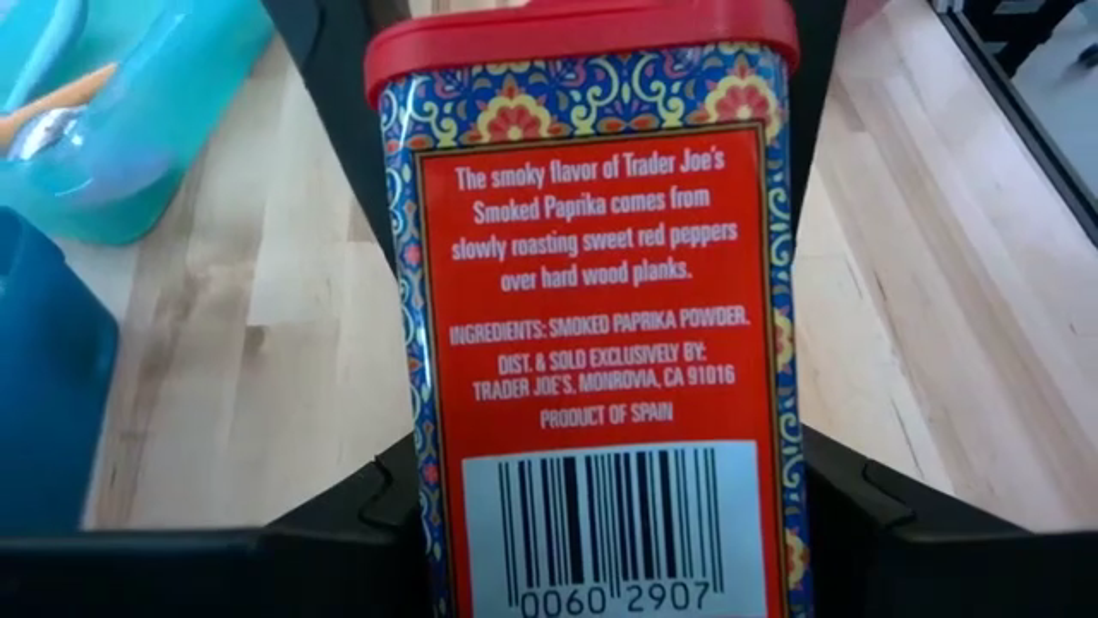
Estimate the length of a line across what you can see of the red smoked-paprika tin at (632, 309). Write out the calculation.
Physical span ≈ 4.2 cm
Edge pixels: (403, 315), (791, 305)
Span in the image = √((791 − 403)² + (315 − 305)²) = 388 px
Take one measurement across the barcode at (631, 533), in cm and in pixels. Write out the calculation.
Physical span ≈ 3.2 cm
Edge pixels: (468, 541), (761, 527)
Span in the image = √((761 − 468)² + (541 − 527)²) = 293 px
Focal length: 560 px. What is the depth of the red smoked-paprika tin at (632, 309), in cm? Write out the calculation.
Depth = focal length × physical span / span in the image = 560 × 4.2 / 388 = 6.1 cm
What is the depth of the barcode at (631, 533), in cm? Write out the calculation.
Depth = focal length × physical span / span in the image = 560 × 3.2 / 293 = 6.1 cm
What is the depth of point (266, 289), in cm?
27.0
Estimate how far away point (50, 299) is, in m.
0.21
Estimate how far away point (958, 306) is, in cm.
28.5
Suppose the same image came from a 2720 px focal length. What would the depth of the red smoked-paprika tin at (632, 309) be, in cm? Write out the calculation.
Depth = focal length × physical span / span in the image = 2720 × 4.2 / 388 = 29.4 cm
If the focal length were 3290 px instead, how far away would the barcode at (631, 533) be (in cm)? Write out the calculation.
Depth = focal length × physical span / span in the image = 3290 × 3.2 / 293 = 35.9 cm
